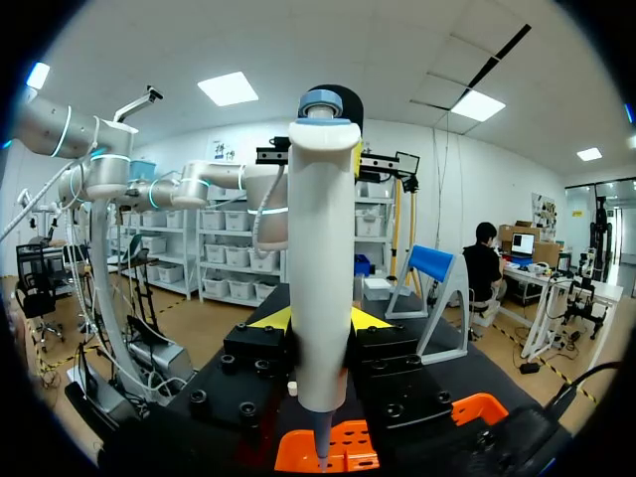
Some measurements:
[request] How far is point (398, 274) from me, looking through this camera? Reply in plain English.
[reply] I'd estimate 2.64 m.
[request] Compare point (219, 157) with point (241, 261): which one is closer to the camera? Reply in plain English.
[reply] The closer one is point (241, 261).
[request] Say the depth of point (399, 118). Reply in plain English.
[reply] Maybe 2.55 m.
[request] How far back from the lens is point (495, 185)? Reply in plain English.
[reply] Looks like 2.57 m.
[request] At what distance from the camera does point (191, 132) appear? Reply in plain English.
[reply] Estimated at 2.83 m.
